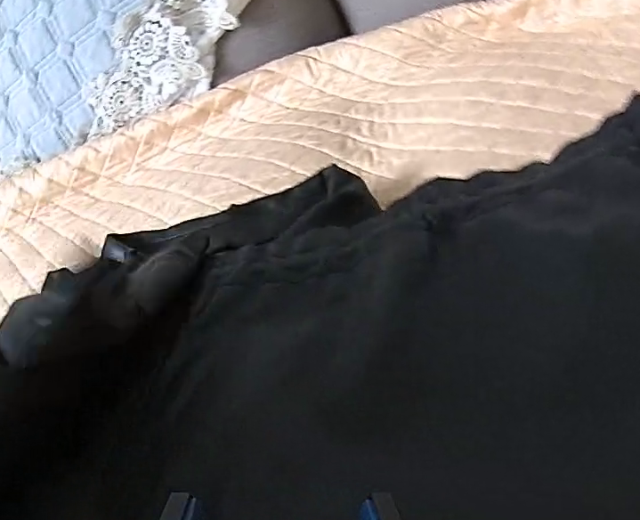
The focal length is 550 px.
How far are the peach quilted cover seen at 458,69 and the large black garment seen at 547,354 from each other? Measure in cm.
roughly 34.7 centimeters
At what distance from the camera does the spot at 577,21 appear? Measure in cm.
43.0 centimeters, roughly.
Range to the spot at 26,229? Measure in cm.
It's roughly 59.5 centimeters from the lens.
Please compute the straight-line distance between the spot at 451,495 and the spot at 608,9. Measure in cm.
Roughly 46.0 centimeters.
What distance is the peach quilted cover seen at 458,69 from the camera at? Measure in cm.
It's roughly 45.8 centimeters from the lens.
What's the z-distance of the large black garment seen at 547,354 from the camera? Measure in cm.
Its depth is about 17.8 centimeters.
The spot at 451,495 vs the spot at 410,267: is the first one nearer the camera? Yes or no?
yes
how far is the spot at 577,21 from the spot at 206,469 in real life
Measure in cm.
Looks like 47.5 centimeters.
